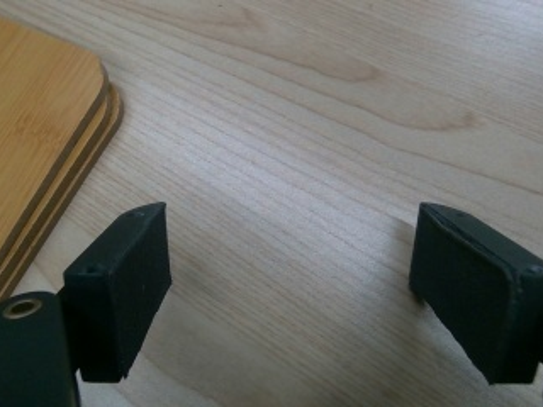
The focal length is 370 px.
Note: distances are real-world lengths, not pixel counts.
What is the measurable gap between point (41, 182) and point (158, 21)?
0.072 meters

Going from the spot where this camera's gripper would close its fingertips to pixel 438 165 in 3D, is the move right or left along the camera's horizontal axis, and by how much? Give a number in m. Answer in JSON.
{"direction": "right", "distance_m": 0.046}

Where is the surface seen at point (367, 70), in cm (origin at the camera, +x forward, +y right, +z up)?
(12.4, 3.2, 4.5)

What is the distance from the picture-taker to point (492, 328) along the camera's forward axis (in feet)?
0.220

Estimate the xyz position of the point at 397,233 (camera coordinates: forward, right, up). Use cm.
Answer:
(10.9, 3.7, -0.9)

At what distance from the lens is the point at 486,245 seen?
0.071 m

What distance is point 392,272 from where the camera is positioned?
0.106 metres

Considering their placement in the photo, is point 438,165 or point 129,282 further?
point 438,165

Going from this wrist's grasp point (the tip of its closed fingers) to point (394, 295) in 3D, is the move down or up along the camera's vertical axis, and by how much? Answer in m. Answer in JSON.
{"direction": "down", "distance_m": 0.017}

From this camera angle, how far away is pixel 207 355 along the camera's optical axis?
0.339ft

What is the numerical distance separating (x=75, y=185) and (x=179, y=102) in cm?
4.4

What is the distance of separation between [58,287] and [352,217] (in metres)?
0.093

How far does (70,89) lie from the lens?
0.394 ft

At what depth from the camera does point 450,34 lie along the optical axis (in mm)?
126

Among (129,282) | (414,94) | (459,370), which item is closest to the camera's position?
(129,282)

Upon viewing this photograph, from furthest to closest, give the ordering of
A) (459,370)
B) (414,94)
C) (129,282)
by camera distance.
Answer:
1. (414,94)
2. (459,370)
3. (129,282)

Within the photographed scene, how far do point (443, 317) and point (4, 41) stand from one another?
0.164 meters

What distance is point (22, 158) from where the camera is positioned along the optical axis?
11.5cm

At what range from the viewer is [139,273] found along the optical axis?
2.95 inches

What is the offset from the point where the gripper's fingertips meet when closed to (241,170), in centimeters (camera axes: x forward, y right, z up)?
(0.5, -1.5, 1.9)

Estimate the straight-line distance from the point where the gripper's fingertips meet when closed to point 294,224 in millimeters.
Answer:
3

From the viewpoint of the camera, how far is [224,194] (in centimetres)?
11.6

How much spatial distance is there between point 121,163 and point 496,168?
0.118 meters

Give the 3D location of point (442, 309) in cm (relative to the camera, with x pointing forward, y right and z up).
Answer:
(8.1, 3.7, -2.3)

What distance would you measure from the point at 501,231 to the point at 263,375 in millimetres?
79

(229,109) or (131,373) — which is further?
(229,109)

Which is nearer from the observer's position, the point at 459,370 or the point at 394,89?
the point at 459,370
